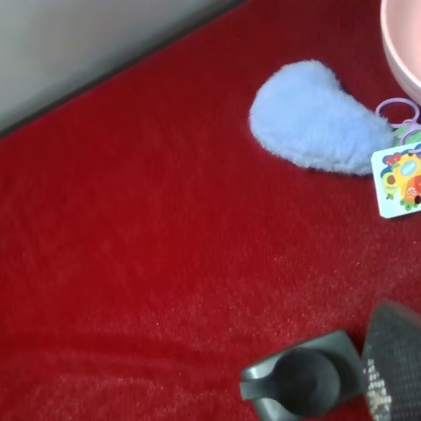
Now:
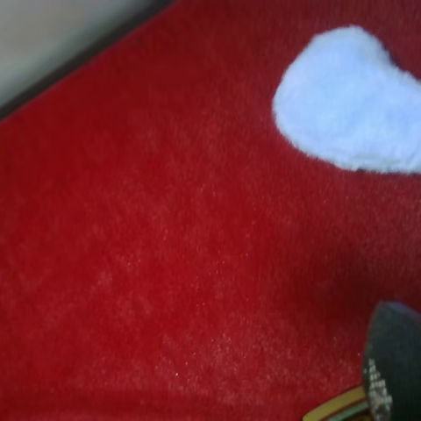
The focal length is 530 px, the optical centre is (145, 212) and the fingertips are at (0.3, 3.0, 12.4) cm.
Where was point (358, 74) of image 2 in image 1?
[312, 95]
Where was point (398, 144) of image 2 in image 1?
[338, 146]
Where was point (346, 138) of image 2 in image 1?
[299, 139]
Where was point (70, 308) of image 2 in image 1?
[77, 267]
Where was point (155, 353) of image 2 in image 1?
[142, 307]
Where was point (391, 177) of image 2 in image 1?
[335, 175]
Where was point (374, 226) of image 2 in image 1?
[322, 215]
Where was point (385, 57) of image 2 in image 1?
[335, 84]
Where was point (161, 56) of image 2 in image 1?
[171, 76]
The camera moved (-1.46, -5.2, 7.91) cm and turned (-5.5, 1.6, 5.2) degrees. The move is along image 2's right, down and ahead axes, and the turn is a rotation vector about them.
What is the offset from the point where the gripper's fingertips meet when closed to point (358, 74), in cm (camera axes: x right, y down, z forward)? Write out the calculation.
Match in image 1: (312, 95)
Lens distortion: small
Without the rotation = (312, 95) rotated by (5.5, -1.6, -5.2) degrees = (286, 27)
Parallax in x = 286 − 358 = -72 px
Pixels from centre = 286 − 145 = 141 px
Depth = (focal length × move right − pixels from centre × move ahead) ÷ parallax = (530 × (-1.46) − 141 × 7.91) ÷ (-72) = (-773.8 − 1115.31) ÷ (-72) = -1889.11 ÷ (-72) = 26.2 cm
Right of the camera ≈ 10.4 cm
Down from the camera ≈ -6.7 cm
Offset = (right, down, depth) − fingertips = (10.4, -6.7, 26.2) − (0.3, 3.0, 12.4) = (10.1, -9.7, 13.8) cm
Would closing now pinch that exact spot? no
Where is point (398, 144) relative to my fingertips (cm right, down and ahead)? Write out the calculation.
Match in image 1: (338, 146)
Lens distortion: small
Without the rotation = (338, 146) rotated by (5.5, -1.6, -5.2) degrees = (316, 78)
Parallax in x = 316 − 398 = -82 px
Pixels from centre = 316 − 145 = 171 px
Depth = (focal length × move right − pixels from centre × move ahead) ÷ parallax = (530 × (-1.46) − 171 × 7.91) ÷ (-82) = (-773.8 − 1352.61) ÷ (-82) = -2126.41 ÷ (-82) = 25.9 cm
Right of the camera ≈ 12.2 cm
Down from the camera ≈ -3.3 cm
Offset = (right, down, depth) − fingertips = (12.2, -3.3, 25.9) − (0.3, 3.0, 12.4) = (11.9, -6.3, 13.5) cm
Would closing now pinch that exact spot? no
